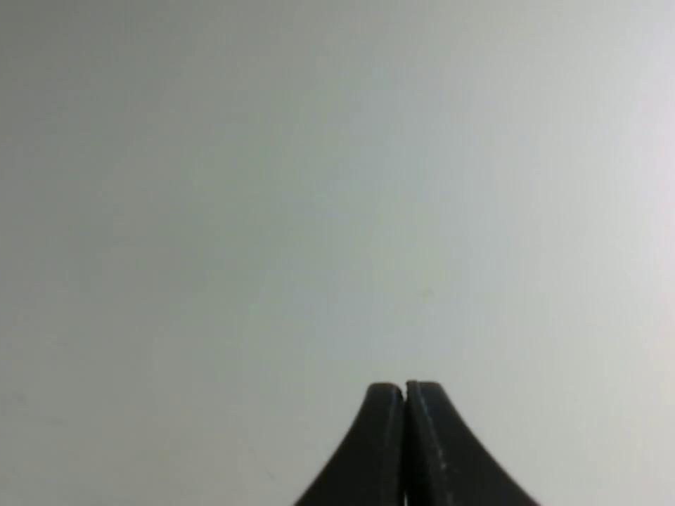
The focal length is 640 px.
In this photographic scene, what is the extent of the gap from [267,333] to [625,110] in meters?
0.25

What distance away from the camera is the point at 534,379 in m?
0.36

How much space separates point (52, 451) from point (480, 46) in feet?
1.07

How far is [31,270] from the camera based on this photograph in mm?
353

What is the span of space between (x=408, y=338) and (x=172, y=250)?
0.14 metres

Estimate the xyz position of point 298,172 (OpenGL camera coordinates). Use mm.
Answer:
(-22, 45, -363)

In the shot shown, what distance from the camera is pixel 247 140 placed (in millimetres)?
364

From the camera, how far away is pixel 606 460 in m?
0.36

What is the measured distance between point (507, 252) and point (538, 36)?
13.1 centimetres

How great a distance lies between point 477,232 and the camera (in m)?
0.37

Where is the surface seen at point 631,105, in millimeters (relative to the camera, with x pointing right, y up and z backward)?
(177, 89, -374)

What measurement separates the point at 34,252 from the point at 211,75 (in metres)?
0.14

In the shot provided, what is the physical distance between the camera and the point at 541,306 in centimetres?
36.6

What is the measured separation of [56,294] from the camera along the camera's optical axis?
1.158 ft

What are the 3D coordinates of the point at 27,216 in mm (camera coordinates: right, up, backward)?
(-165, 19, -356)

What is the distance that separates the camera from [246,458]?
35.2cm

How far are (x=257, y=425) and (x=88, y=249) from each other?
0.13m

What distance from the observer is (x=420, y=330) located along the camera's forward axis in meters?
0.36
